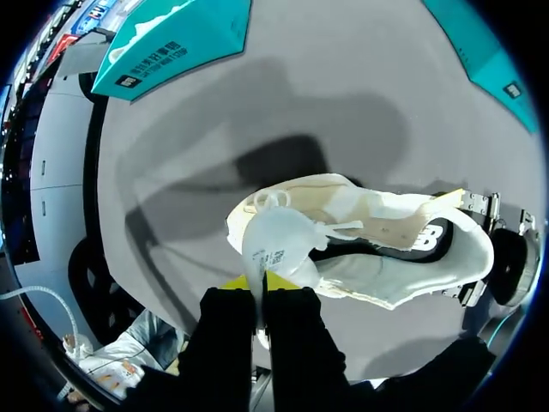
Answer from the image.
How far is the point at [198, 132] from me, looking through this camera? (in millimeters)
263 mm
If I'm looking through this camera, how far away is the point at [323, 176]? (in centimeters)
19.9 cm
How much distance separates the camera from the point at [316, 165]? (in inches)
8.3 in
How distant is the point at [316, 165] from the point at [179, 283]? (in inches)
13.4 in
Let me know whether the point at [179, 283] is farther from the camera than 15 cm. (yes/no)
yes
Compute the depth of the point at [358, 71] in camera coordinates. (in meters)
0.172 m
